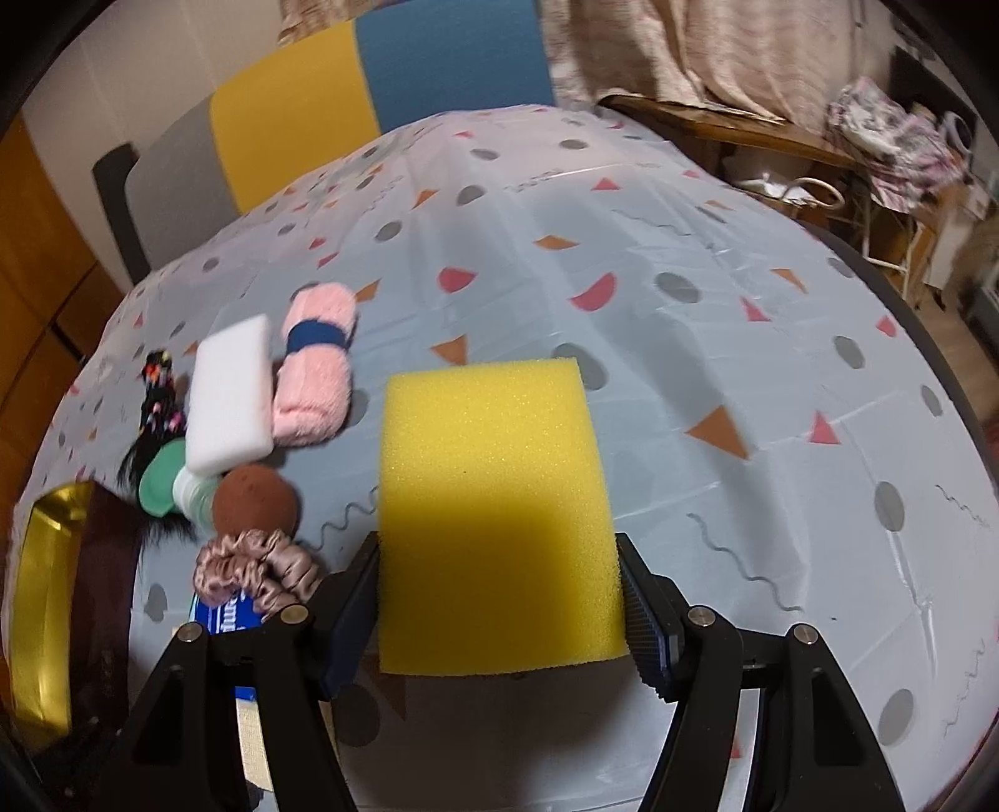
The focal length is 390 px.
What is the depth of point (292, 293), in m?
0.311
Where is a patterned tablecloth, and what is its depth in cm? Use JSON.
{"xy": [688, 301], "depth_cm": 20.7}
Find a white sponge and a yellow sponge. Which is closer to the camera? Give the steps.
White sponge: at (230, 401), depth ≈ 17.6 cm
Yellow sponge: at (493, 518), depth ≈ 10.1 cm
Compare the depths: 10.1 < 17.6
Answer: yellow sponge
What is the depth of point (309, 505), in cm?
18.8
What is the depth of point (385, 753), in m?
0.115
